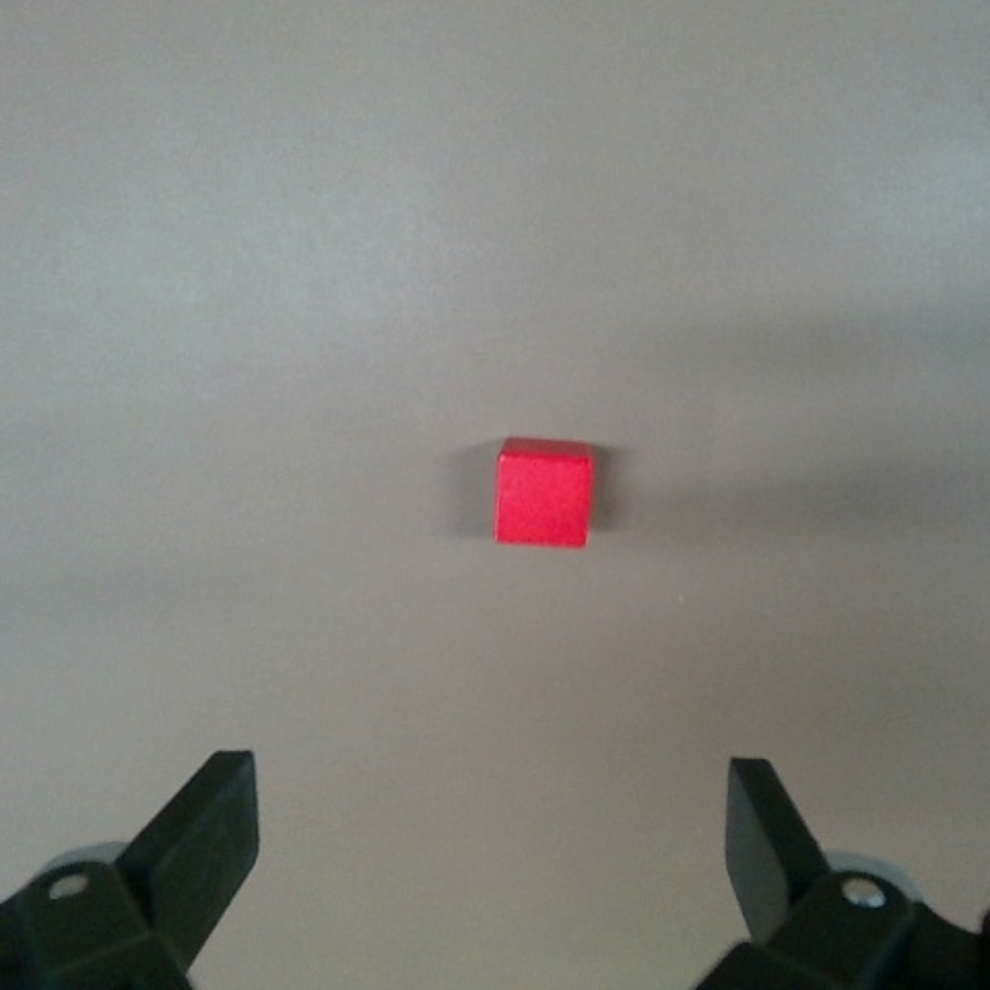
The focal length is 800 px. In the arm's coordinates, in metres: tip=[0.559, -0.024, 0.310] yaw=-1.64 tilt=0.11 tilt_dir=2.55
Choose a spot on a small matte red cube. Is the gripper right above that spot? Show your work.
Small matte red cube: pixel (543, 475)
Going straight down, the gripper lands at: (550, 529)
Error right in the picture ~ -0.003 m
Error up in the picture ~ 0.029 m
Picture right, in the arm's axes = (cos(yaw), sin(yaw)) = (cos(-1.64), sin(-1.64)) = (-0.069, -0.998)
Picture up, in the arm's axes = (-sin(yaw), cos(yaw)) = (0.998, -0.069)
Move = error right * picture right + error up * picture up = -0.003 * (-0.069, -0.998) + 0.029 * (0.998, -0.069) = (0.029, 0.001) m
New position = tip + move = (0.559, -0.024) + (0.029, 0.001) = (0.588, -0.023) m
Distance to move = sqrt(0.029**2 + 0.001**2) = 0.029 m
Lined up (within 0.02 m)? 0.029 >= 0.02, so no
